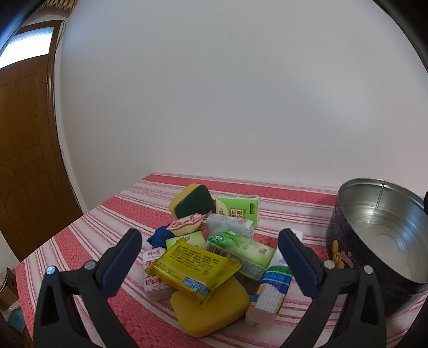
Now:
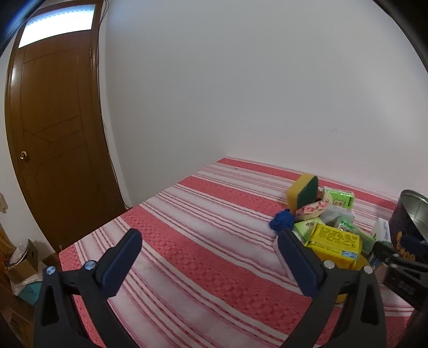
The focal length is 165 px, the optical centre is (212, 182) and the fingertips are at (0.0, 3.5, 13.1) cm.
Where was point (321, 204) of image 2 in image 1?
[193, 218]
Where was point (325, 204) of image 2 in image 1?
[200, 217]
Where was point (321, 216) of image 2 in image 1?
[206, 229]
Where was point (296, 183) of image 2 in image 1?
[179, 196]
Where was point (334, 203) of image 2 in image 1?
[229, 213]
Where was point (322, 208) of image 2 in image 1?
[192, 222]
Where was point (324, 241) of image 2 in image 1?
[171, 262]
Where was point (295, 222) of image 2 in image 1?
[168, 237]
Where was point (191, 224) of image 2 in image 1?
[95, 242]
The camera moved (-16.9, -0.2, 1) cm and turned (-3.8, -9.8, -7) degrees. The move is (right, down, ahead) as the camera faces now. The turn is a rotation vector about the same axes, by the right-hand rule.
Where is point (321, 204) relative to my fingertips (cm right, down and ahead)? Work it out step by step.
Same point in image 1: (193, 218)
Lens distortion: too large to triangulate
Depth ~ 22.5 cm
Right of the camera ~ 17.7 cm
Down from the camera ~ 3.6 cm
From the fingertips = (right, down, depth) - fingertips = (17.7, 3.6, 22.5) - (0.0, 3.5, 13.1) = (17.7, 0.1, 9.4) cm
Between the fingers? no
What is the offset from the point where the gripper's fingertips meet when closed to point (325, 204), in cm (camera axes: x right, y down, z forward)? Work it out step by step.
Same point in image 1: (200, 217)
Lens distortion: too large to triangulate
Depth ~ 22.4 cm
Right of the camera ~ 18.6 cm
Down from the camera ~ 3.5 cm
From the fingertips = (right, down, depth) - fingertips = (18.6, 3.5, 22.4) - (0.0, 3.5, 13.1) = (18.6, 0.0, 9.3) cm
Between the fingers? no
